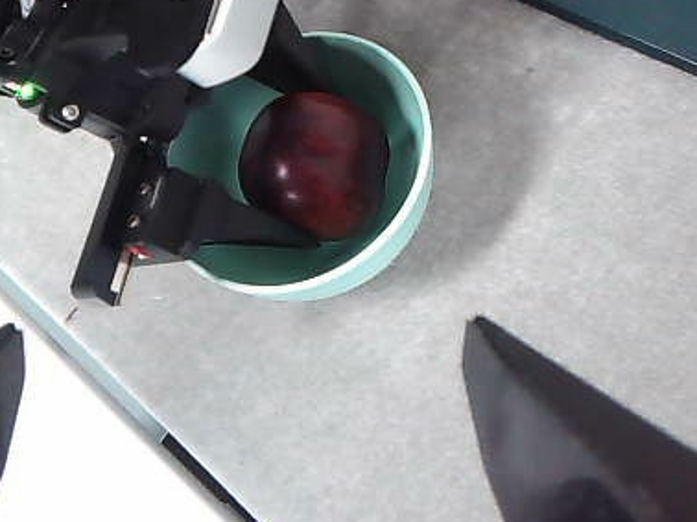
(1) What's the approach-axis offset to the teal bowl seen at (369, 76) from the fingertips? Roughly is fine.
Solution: 0.23 m
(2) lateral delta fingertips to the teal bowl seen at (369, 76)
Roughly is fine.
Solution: Right 0.05 m
